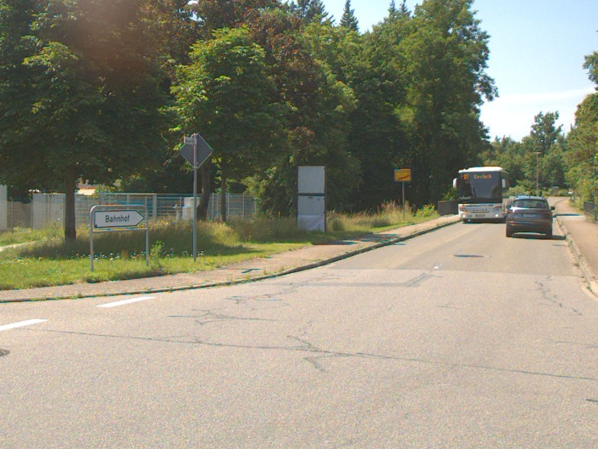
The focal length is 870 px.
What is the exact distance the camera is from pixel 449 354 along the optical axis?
28.0 ft

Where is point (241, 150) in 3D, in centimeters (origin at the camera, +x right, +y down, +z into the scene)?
(-189, -234, 2887)

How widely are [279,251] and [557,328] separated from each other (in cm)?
1341

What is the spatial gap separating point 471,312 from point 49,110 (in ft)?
48.8

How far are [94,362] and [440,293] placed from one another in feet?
25.2

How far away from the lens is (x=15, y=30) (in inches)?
933

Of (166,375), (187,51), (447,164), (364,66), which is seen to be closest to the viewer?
(166,375)

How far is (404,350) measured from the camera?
894cm

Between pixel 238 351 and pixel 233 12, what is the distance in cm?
2731

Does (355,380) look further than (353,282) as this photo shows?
No

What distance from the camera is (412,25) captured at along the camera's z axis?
238 ft

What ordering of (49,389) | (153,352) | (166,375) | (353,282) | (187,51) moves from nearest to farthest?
(49,389), (166,375), (153,352), (353,282), (187,51)

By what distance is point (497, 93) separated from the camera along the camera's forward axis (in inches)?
2850

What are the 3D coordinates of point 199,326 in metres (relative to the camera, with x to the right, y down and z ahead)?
(-1.21, 1.18, 10.60)

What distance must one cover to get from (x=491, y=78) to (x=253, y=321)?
63.9 meters

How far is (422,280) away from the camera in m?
16.8

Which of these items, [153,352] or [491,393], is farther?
[153,352]

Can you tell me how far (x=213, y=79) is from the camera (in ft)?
94.8

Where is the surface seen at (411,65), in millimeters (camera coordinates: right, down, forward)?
(9145, -12232, 70934)

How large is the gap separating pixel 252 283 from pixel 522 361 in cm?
873

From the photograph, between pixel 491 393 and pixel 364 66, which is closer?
pixel 491 393

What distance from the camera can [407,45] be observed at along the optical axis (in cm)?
7105

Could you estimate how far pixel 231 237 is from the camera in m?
27.8
